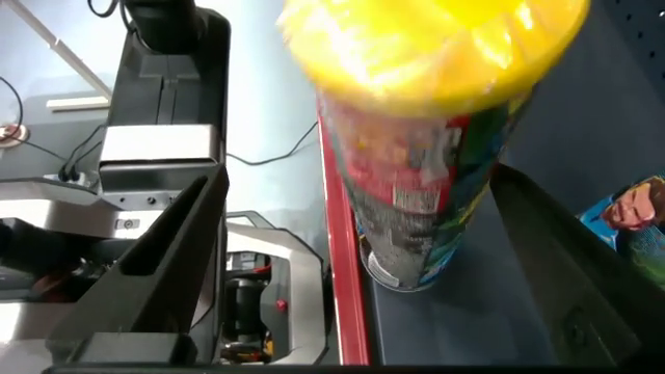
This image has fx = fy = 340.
Relative to the camera, is the spot at (242, 201) nearer than the spot at (261, 337)? (Y/N)
N
Relative to the camera, is the spot at (620, 159) nearer than the spot at (240, 224)? (Y/N)
Y
Relative to the camera, is the spot at (287, 198) nearer than the spot at (139, 150)? (Y/N)
N
Depth of the spot at (79, 208) from the viewer?
About 37 cm
